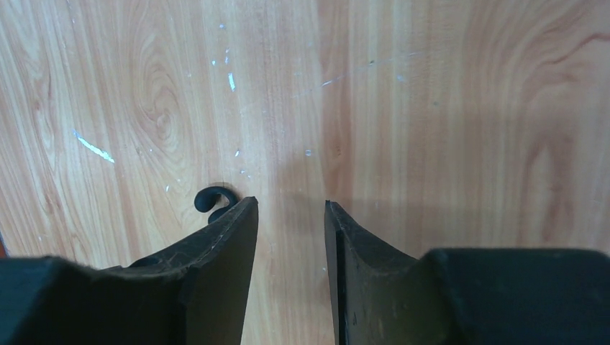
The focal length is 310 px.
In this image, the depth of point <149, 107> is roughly 17.6 centimetres.
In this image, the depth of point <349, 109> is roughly 14.9 centimetres.
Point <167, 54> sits 16.4 centimetres from the camera.
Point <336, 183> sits 16.2 centimetres from the camera.
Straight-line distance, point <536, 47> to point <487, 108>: 2.9 centimetres.
